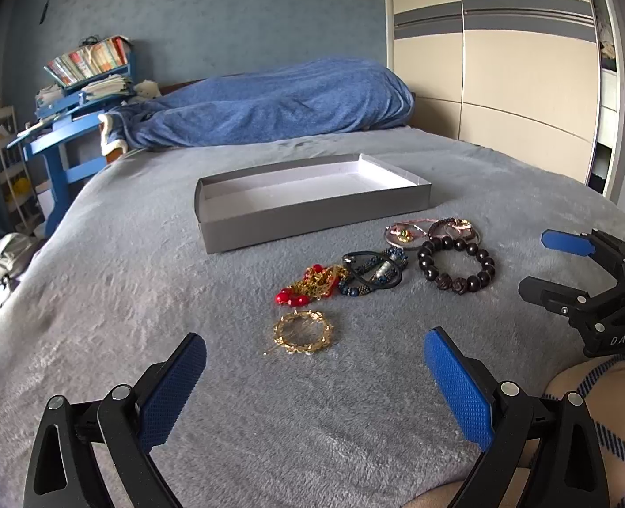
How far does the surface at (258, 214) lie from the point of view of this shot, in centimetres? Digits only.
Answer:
26.2
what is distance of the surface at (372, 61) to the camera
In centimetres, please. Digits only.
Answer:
114.6
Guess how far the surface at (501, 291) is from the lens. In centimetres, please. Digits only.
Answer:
19.8
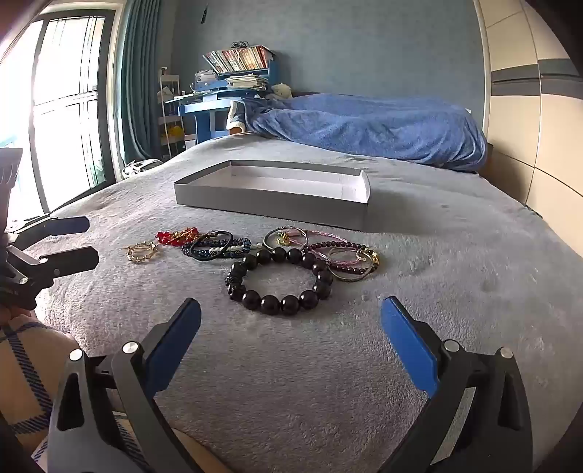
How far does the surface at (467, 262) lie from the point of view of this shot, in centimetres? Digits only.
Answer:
21.1
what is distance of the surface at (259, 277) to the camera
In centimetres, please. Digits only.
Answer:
19.5
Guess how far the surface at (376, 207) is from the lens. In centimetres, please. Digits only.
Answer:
34.9
